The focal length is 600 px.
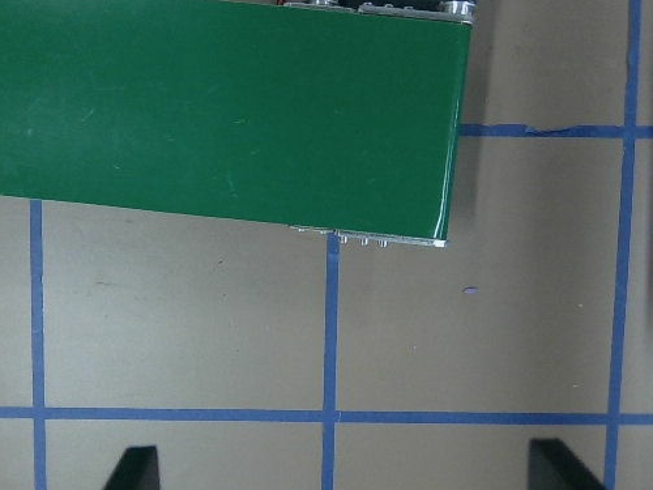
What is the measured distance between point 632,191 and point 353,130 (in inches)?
9.83

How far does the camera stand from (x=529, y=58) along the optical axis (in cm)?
48.9

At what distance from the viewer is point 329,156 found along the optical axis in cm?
42.0

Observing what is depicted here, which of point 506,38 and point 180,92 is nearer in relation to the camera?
point 180,92

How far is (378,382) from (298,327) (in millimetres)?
82

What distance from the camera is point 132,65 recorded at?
1.345 feet

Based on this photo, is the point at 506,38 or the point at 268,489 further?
the point at 268,489

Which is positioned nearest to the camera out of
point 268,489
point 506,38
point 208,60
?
point 208,60

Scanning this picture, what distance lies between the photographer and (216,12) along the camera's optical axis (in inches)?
16.10

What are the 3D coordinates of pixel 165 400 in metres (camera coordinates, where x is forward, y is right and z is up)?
(0.507, -0.136, -0.131)

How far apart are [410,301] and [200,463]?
22.5 cm

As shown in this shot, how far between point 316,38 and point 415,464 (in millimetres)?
356

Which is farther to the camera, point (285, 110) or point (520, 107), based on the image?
point (520, 107)

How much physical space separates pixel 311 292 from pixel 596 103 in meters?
0.277

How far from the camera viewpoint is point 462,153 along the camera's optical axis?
495 millimetres

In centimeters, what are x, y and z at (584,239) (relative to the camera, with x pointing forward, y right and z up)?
(50.7, 21.2, 0.5)

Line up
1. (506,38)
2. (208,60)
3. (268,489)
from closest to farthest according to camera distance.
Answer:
(208,60), (506,38), (268,489)

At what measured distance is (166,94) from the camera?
0.412 m

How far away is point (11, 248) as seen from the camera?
48.8 centimetres

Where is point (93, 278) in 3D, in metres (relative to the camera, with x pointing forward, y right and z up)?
(0.493, -0.193, -0.028)

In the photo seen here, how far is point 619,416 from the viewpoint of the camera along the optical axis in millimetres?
525

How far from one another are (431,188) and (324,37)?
129 mm

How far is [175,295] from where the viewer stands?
49.8 centimetres
